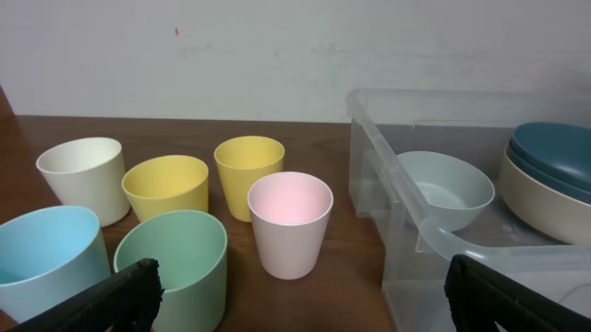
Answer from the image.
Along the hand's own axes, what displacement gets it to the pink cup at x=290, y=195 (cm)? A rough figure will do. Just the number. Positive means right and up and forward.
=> [-1, -9, 19]
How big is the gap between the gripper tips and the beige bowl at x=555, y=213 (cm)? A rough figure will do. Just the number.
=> 34
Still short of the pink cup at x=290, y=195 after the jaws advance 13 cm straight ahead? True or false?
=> true
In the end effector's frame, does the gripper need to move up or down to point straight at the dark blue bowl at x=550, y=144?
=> down
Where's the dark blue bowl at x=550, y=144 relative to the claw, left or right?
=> right
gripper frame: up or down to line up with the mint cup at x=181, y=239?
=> down
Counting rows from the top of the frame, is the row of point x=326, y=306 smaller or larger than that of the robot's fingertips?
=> larger
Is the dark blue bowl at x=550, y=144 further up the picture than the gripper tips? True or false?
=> true
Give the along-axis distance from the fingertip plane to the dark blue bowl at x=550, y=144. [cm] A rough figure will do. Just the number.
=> 24
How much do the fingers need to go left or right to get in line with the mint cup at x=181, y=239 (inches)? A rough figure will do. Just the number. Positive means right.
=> -4
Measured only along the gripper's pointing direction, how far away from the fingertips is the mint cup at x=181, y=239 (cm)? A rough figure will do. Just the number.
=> 13
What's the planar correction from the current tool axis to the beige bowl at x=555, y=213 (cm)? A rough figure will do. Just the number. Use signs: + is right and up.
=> [27, -11]
